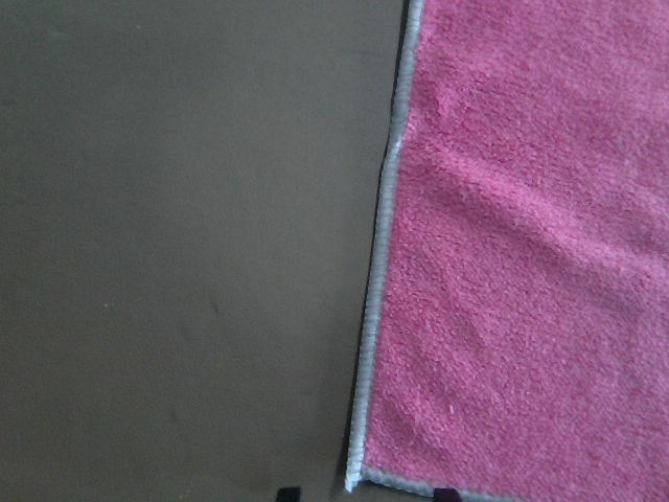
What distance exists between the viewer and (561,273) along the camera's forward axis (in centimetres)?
19.3

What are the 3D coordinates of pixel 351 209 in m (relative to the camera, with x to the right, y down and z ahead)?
(0.007, -0.017, 0.191)

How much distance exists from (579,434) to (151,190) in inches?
7.42

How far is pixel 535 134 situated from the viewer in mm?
200

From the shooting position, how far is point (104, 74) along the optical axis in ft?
0.61

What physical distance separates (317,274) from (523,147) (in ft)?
0.32

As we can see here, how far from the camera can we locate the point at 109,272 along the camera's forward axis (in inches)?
7.02

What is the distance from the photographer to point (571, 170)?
7.87 inches

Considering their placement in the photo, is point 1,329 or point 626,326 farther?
point 626,326

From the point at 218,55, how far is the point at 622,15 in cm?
17.5

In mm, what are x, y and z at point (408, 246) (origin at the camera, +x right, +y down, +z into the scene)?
(29, -3, 190)

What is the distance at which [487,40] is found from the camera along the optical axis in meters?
0.20

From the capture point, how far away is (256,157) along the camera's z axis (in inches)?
7.45

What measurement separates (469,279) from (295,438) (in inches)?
3.52

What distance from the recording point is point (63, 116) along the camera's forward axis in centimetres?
18.3

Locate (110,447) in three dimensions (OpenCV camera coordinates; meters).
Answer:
(-0.079, 0.068, 0.171)

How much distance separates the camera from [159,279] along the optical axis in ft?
0.59

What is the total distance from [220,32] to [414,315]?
13.5 centimetres

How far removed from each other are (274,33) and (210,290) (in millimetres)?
105
